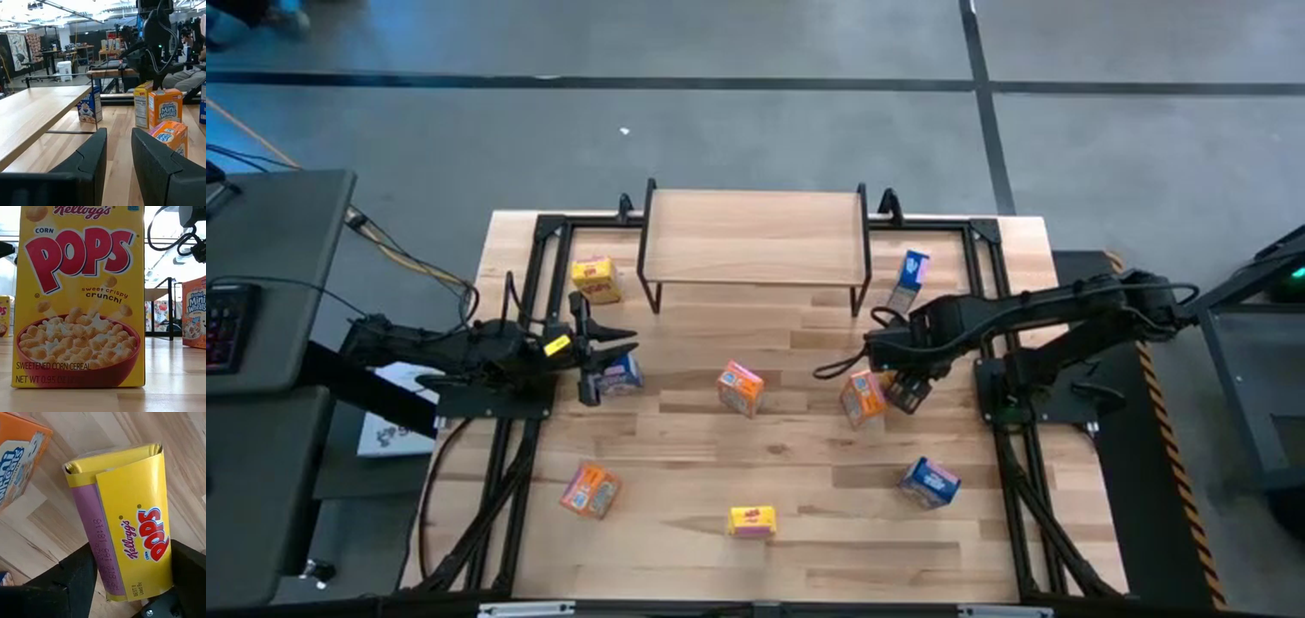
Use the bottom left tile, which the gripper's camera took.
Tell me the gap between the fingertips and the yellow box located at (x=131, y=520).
37 mm
